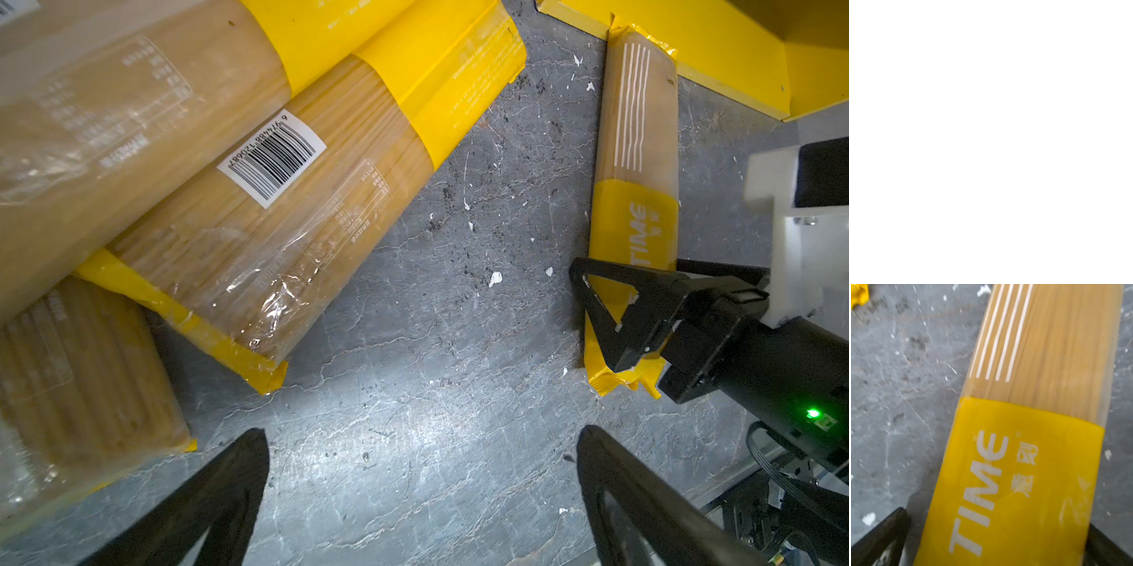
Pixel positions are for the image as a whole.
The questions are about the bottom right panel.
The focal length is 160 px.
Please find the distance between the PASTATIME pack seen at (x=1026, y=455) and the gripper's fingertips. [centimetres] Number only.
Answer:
4.7
